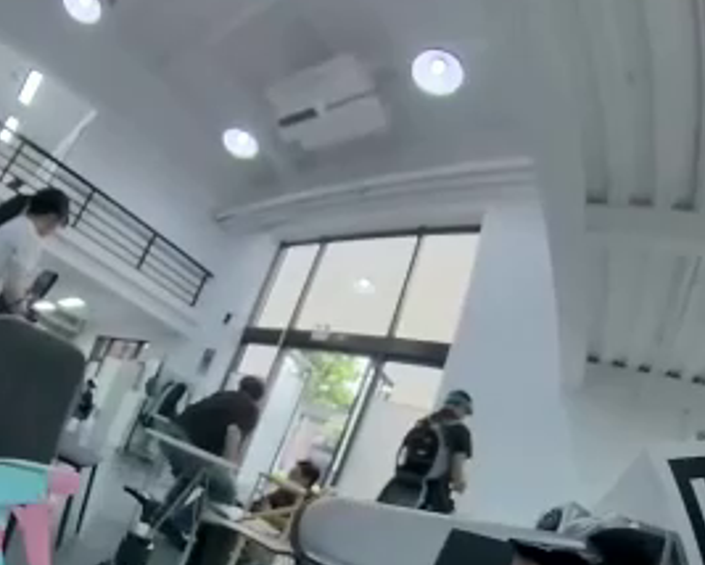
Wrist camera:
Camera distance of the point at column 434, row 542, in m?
0.11 metres or so.
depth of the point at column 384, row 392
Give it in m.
Looks like 4.74 metres.
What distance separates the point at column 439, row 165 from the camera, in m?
The depth is 5.43 metres.
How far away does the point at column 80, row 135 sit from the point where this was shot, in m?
Close to 5.40 metres.
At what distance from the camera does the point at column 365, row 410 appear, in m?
It's 4.70 metres away.
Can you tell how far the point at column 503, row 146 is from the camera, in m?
I'd estimate 5.12 metres.
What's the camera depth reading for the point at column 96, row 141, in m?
Depth: 5.63 metres.
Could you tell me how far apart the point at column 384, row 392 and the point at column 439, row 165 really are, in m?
Looks like 2.91 metres.
